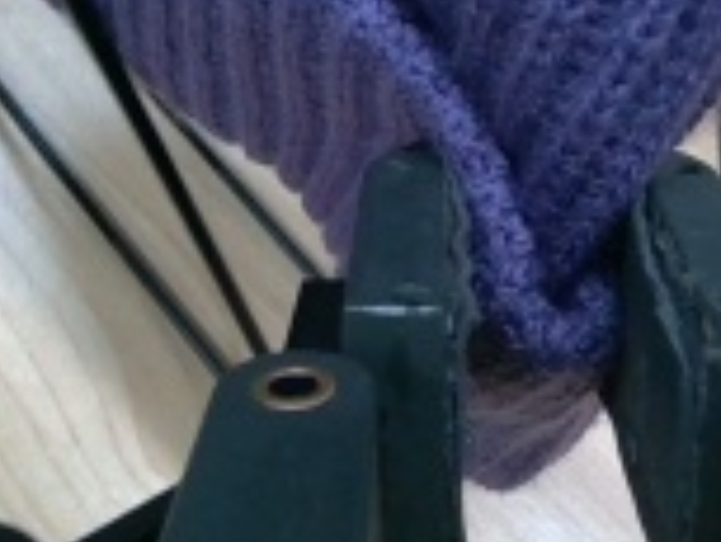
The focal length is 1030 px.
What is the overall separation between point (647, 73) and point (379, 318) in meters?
0.028

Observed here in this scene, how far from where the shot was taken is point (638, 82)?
0.249ft

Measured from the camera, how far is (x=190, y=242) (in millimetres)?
265

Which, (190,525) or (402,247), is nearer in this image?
(190,525)

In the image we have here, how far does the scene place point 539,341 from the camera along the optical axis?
0.285 feet

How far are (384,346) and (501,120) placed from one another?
1.00 inches

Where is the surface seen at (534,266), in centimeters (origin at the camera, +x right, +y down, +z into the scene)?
(1.5, 0.0, 8.7)

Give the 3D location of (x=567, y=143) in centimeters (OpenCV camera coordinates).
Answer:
(1.7, -1.0, 8.2)

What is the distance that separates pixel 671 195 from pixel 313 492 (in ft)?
0.148

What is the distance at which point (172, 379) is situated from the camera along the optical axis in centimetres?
25.1

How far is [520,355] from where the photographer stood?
0.088 m

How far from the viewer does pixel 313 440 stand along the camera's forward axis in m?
0.062

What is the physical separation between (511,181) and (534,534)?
16.7 cm

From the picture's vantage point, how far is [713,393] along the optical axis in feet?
0.230

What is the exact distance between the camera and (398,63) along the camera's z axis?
0.088 meters

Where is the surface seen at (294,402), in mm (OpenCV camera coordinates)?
(-4, 8, 65)

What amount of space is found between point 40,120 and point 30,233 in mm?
33

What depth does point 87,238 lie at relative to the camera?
26.5cm
